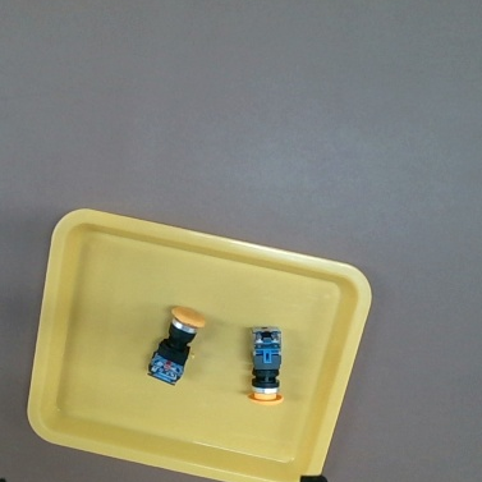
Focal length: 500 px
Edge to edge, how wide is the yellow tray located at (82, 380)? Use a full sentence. The yellow tray located at (82, 380) is roughly 0.330 m across.
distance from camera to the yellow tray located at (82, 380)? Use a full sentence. From the lens, the yellow tray located at (82, 380) is about 0.563 m away.
